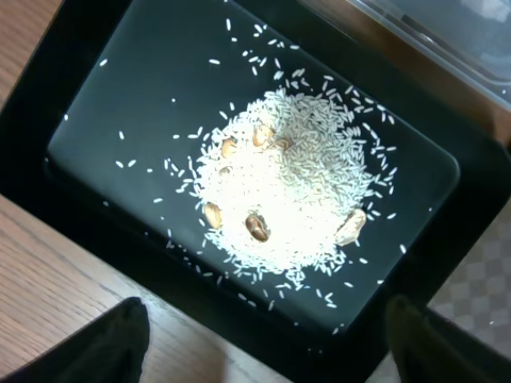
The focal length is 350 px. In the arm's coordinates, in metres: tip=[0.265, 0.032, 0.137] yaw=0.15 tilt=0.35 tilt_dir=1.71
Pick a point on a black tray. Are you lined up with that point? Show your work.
Black tray: at (38, 117)
Spot straight below the gripper: (262, 221)
Error right in the image ~ -0.143 m
Error up in the image ~ 0.067 m
Image right, in the arm's axes = (cos(yaw), sin(yaw)) = (cos(0.15), sin(0.15)) = (0.989, 0.149)
Image up, in the arm's axes = (-sin(yaw), cos(yaw)) = (-0.149, 0.989)
Move = error right * image right + error up * image up = -0.143 * (0.989, 0.149) + 0.067 * (-0.149, 0.989) = (-0.151, 0.045) m
New position = tip + move = (0.265, 0.032) + (-0.151, 0.045) = (0.114, 0.077) m
Length of the move = sqrt((-0.151)**2 + 0.045**2) = 0.158 m
Lined up (within 0.02 m)? 0.158 >= 0.02, so no
